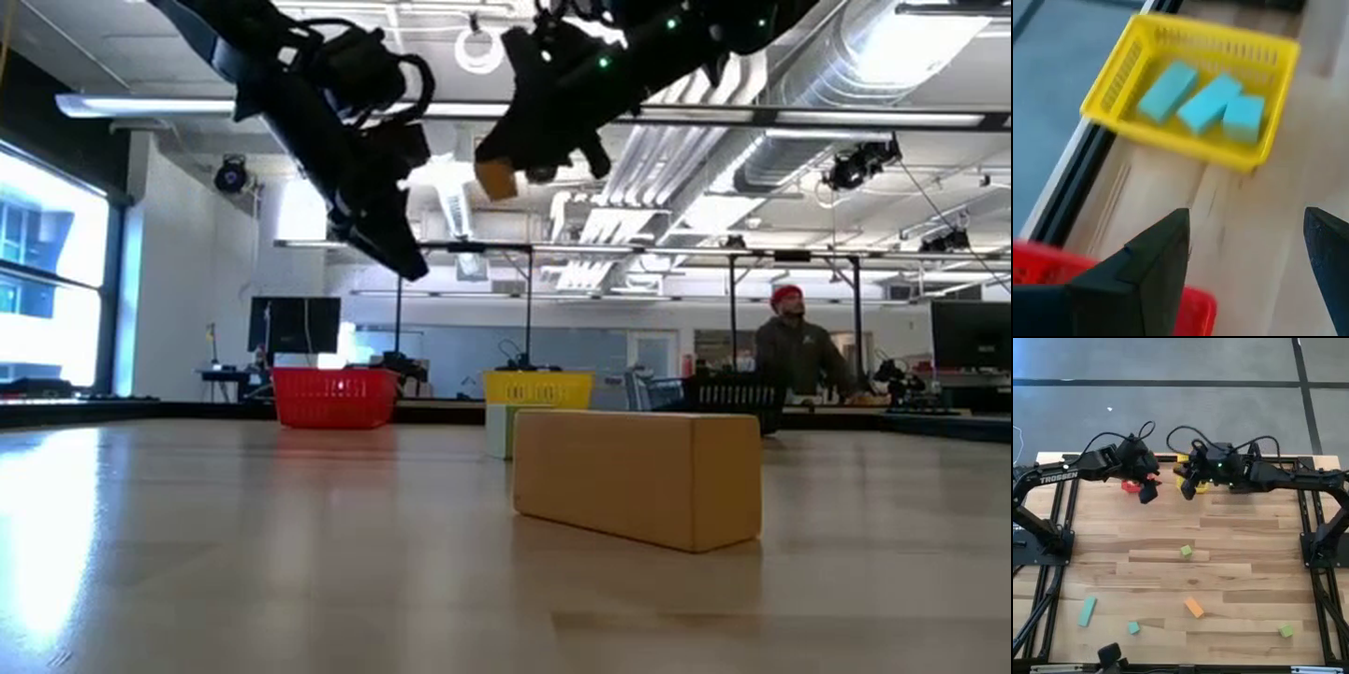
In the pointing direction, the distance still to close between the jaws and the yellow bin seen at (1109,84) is 0.172 metres.
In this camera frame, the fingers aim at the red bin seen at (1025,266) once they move down.
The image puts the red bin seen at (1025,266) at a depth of 0.223 metres.
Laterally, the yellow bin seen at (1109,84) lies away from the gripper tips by 0.109 metres to the left.
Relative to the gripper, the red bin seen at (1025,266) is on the left.
